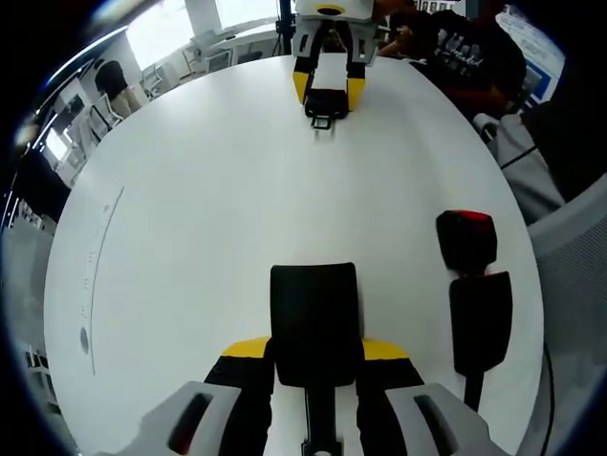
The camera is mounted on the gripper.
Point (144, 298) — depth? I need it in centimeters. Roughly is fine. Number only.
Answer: 14
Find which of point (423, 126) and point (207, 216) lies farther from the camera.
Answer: point (423, 126)
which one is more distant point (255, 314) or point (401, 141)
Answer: point (401, 141)
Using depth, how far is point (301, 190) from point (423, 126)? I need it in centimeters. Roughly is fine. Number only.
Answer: 19
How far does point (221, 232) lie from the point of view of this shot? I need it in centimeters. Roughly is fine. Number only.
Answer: 16
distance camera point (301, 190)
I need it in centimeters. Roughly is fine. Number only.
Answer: 17
